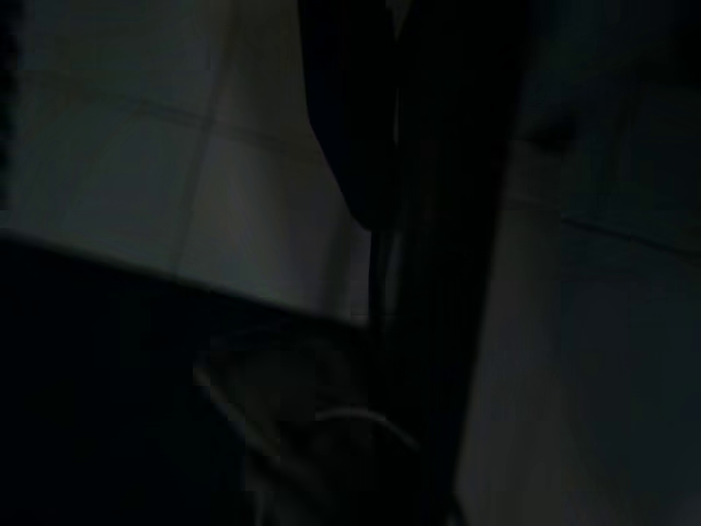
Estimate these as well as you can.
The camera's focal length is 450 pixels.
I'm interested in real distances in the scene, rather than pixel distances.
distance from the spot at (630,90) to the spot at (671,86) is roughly 3 inches
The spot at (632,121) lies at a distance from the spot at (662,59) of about 5 inches.
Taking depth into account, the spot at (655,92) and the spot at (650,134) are 3 inches apart.
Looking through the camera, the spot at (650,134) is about 29 inches away.
